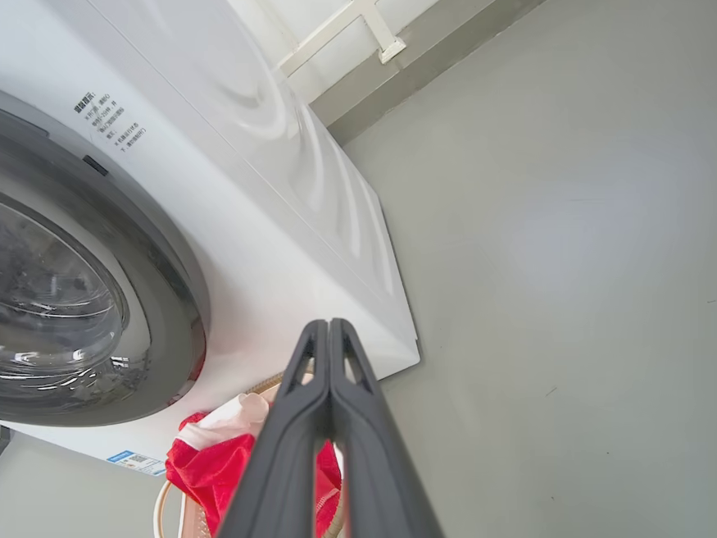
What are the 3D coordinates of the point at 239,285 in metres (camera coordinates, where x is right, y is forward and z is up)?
(-0.130, 0.430, -0.019)

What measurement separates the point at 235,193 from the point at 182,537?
45.3 cm

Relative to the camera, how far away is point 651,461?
379 millimetres

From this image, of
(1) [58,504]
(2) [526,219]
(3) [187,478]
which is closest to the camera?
(3) [187,478]

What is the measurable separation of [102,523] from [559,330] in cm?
94.0

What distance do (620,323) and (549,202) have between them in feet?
0.740

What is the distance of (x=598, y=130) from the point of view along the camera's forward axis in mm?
651

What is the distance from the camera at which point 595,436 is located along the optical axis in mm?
414

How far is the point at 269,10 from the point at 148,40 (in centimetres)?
91.3

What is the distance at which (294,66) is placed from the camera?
112.7 cm

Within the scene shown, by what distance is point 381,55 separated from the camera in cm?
112.9

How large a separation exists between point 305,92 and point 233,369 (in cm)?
97.5

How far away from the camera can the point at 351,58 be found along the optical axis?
118.4cm

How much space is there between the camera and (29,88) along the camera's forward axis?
0.273m

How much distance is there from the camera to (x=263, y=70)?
589 mm

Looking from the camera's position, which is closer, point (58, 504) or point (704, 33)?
point (704, 33)

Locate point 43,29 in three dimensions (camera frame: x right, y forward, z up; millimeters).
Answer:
(-219, 250, 168)

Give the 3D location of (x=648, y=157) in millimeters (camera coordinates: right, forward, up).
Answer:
(390, 572, 151)

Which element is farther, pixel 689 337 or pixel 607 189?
pixel 607 189

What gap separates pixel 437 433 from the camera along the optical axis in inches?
19.89

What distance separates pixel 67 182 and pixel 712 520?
0.571 m

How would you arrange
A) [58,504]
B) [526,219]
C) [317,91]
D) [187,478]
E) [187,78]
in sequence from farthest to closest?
[317,91] > [58,504] > [526,219] > [187,478] > [187,78]

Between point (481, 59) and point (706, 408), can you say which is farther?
point (481, 59)
